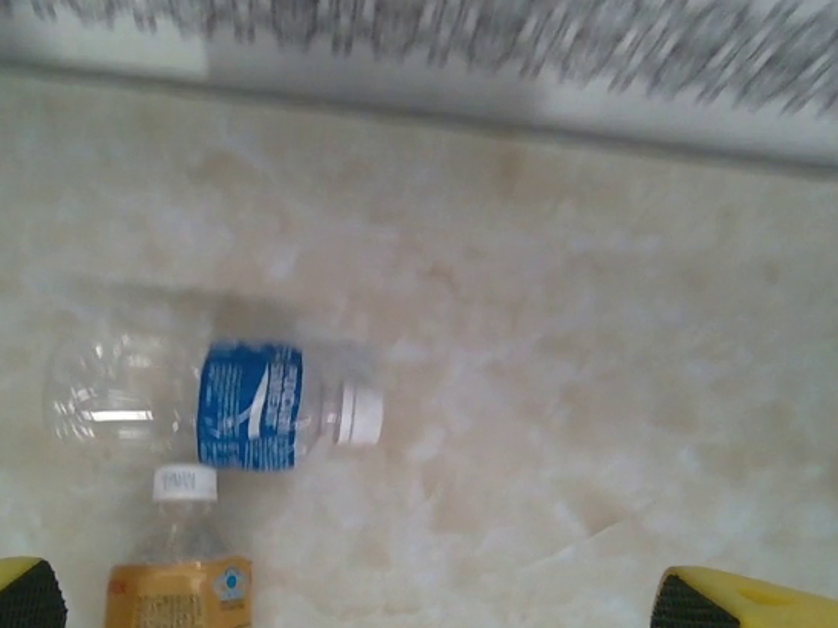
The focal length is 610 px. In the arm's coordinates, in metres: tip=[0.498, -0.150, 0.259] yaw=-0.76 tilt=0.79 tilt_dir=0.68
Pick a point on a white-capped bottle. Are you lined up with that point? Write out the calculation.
White-capped bottle: pixel (235, 405)
Going straight down, the gripper lands at: (291, 580)
Error right in the picture ≈ -0.031 m
Error up in the picture ≈ 0.076 m
Picture right, in the arm's axes = (cos(yaw), sin(yaw)) = (cos(-0.76), sin(-0.76)) = (0.725, -0.689)
Picture up, in the arm's axes = (-sin(yaw), cos(yaw)) = (0.689, 0.725)
Move = error right * picture right + error up * picture up = -0.031 * (0.725, -0.689) + 0.076 * (0.689, 0.725) = (0.030, 0.076) m
New position = tip + move = (0.498, -0.150) + (0.030, 0.076) = (0.528, -0.074) m
Distance to move = sqrt(0.030^2 + 0.076^2) = 0.082 m
Lined up (within 0.02 m)? 0.082 >= 0.02, so no
